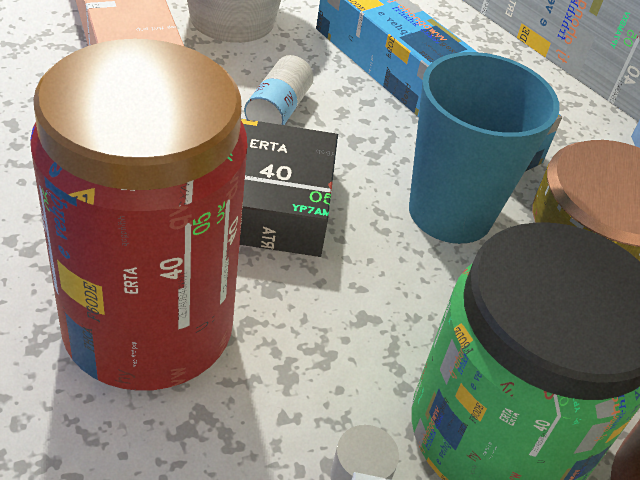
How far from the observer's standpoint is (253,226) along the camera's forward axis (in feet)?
1.396

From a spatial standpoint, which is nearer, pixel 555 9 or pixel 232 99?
pixel 232 99

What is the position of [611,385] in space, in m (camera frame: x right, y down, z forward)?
(0.100, 0.050, 0.283)

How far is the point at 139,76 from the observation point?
0.302m

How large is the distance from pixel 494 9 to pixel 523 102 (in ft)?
0.685

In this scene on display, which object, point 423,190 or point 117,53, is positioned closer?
point 117,53

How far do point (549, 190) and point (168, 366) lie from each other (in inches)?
9.06

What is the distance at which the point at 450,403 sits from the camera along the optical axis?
0.325 meters

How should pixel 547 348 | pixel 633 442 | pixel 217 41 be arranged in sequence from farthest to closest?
pixel 217 41, pixel 633 442, pixel 547 348

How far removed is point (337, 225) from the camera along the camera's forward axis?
1.497ft

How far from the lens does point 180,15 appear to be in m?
0.580

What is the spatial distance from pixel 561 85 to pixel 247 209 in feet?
0.911

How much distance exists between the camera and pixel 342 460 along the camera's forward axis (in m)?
0.335

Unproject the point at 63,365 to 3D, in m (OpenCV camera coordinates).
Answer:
(-0.116, 0.057, 0.373)

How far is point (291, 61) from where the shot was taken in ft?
1.684

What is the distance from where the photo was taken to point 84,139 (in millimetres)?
275

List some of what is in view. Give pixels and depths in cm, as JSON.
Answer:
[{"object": "jar", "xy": [533, 358], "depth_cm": 28.3}]

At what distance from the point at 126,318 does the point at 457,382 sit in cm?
13.1
